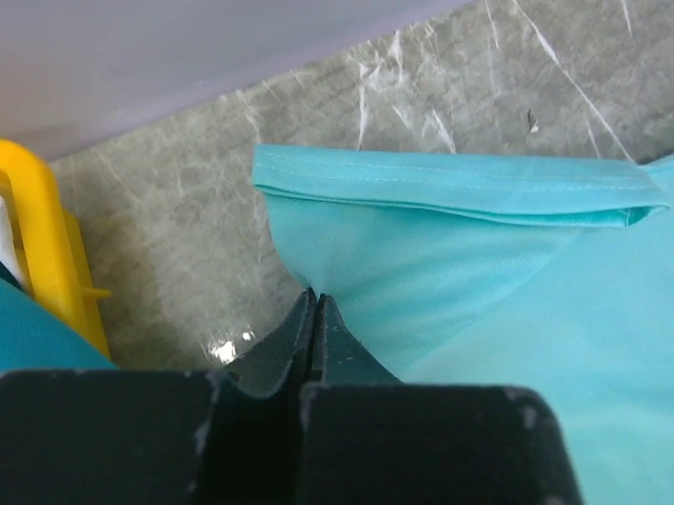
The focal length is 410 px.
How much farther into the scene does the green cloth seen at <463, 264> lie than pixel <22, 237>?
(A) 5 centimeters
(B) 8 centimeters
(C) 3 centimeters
A

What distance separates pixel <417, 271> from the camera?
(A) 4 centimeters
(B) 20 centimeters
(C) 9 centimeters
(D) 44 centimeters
B

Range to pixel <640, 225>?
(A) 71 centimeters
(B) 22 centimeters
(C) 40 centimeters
B

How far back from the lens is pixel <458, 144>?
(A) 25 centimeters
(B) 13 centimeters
A

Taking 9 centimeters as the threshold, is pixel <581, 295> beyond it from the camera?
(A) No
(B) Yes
B

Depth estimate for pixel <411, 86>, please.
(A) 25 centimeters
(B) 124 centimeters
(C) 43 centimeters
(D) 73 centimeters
A

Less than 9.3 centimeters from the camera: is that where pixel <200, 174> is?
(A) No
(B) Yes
A

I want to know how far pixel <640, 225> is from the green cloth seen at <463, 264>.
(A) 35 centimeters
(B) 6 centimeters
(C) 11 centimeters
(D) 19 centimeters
C

